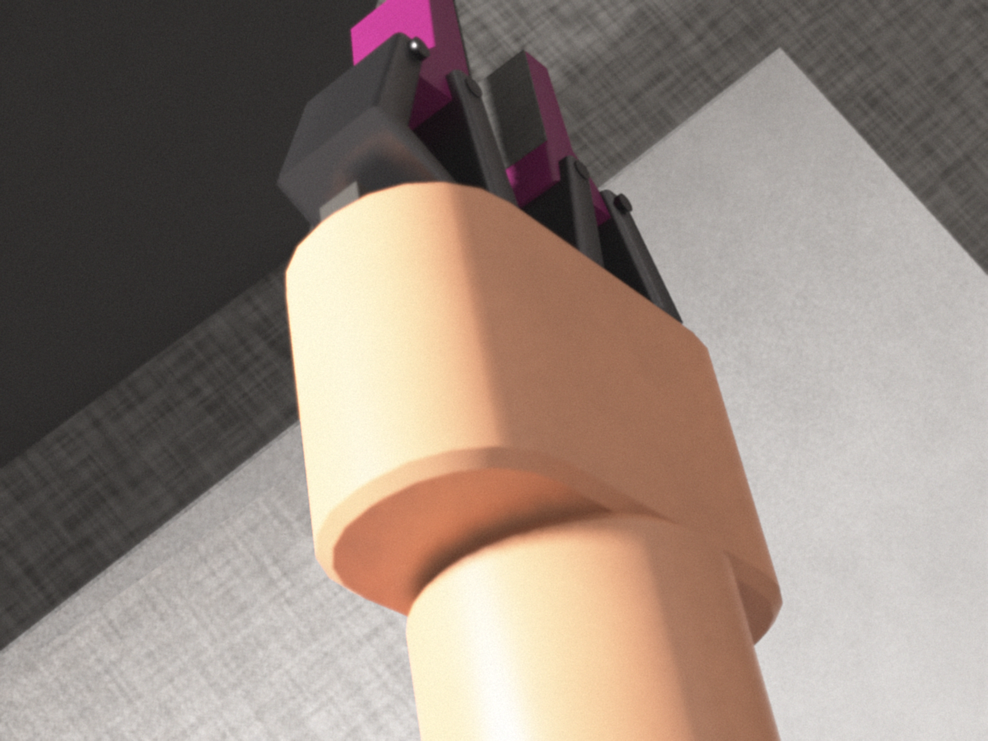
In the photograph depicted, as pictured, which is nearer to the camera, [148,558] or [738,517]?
[738,517]

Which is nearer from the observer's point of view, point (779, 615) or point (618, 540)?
point (618, 540)

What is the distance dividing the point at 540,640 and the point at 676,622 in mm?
20

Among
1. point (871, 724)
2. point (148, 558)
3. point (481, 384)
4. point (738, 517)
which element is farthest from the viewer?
point (871, 724)

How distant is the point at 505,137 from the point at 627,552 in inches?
5.05

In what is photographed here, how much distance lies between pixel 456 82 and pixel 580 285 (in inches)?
2.13

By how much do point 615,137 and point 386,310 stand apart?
4.343 ft

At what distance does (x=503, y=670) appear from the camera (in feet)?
0.795

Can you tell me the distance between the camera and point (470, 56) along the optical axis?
1553 millimetres

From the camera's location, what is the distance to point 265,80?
1038mm

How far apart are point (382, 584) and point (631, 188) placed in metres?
0.482

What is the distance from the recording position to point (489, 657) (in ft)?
0.804

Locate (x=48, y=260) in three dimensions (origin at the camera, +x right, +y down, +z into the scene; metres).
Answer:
(-0.274, -0.068, 1.025)

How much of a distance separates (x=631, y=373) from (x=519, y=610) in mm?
55

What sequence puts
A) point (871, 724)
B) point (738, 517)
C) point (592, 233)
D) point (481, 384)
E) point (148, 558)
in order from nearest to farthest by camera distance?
point (481, 384)
point (738, 517)
point (592, 233)
point (148, 558)
point (871, 724)

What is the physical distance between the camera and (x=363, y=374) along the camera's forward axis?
0.838 ft

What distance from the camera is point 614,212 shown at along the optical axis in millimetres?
349

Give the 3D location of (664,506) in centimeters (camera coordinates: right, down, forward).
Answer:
(2.7, 2.2, 26.8)

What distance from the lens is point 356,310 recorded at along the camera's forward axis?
263 millimetres

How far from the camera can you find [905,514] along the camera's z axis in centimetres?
70.7

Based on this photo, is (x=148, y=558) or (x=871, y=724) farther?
(x=871, y=724)

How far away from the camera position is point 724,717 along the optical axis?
23.8 cm

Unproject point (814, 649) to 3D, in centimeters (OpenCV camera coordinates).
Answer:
(13.1, 11.3, 67.9)
